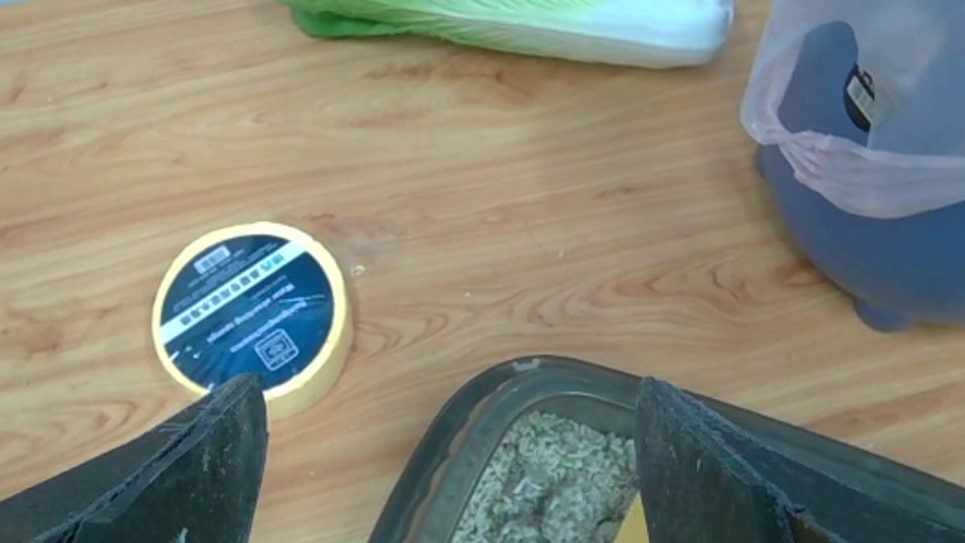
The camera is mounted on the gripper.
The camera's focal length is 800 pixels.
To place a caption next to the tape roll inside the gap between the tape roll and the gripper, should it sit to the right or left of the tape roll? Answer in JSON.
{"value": "right"}

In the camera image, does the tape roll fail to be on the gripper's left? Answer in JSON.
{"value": "no"}

